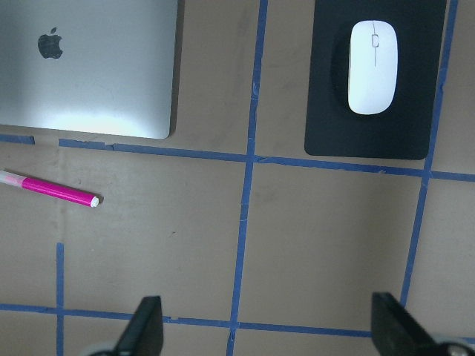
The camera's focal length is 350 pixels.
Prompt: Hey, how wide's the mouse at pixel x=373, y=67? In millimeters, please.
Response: Somewhere near 59 mm.

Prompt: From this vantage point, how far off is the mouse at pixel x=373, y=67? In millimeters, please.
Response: Roughly 418 mm.

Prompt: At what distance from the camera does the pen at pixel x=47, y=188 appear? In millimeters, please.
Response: Roughly 449 mm from the viewpoint.

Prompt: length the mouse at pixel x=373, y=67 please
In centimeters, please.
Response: Estimated 11.4 cm.

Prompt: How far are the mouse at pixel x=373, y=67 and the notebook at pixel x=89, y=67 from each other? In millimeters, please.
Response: 350 mm or so.

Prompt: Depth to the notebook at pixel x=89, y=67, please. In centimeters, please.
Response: It's roughly 43.1 cm from the lens.

